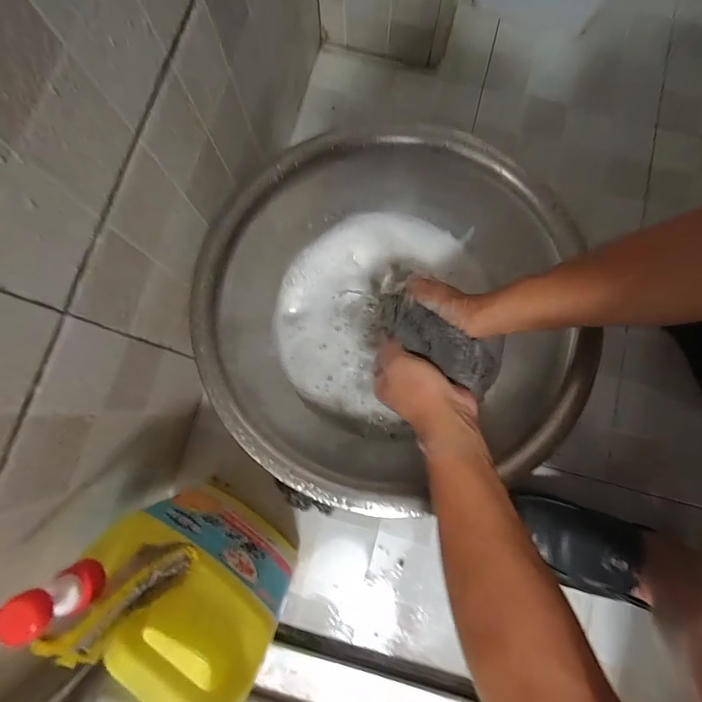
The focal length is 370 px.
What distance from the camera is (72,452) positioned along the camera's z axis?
31.7 centimetres

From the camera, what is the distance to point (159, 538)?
0.341 meters

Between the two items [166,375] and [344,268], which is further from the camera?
[344,268]

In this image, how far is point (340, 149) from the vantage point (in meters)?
0.478

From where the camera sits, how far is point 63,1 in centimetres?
21.7

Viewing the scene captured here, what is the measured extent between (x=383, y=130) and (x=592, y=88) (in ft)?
1.942

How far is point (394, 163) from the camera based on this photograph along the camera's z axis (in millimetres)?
510

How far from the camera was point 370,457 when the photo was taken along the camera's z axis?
48.1cm

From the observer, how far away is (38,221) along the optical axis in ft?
0.776

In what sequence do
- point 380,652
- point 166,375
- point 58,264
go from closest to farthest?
point 58,264, point 166,375, point 380,652

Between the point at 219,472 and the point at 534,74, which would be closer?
the point at 219,472

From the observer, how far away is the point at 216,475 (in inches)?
20.83

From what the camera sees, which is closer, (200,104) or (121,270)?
(121,270)

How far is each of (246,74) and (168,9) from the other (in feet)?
0.797

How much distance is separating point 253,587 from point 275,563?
0.222ft

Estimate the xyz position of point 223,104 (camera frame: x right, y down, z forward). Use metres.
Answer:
(-0.139, -0.270, 0.405)

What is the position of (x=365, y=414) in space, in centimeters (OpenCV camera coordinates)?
(2.0, 9.1, 53.5)

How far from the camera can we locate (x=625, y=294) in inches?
11.86

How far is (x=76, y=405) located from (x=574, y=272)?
17.09 inches

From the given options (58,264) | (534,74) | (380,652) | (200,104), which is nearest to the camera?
(58,264)

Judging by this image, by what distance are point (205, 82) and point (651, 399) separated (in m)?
0.742

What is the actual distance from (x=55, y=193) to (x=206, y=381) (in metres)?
0.212

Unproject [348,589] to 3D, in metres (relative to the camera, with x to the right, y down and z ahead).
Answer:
(-0.003, 0.326, 0.505)
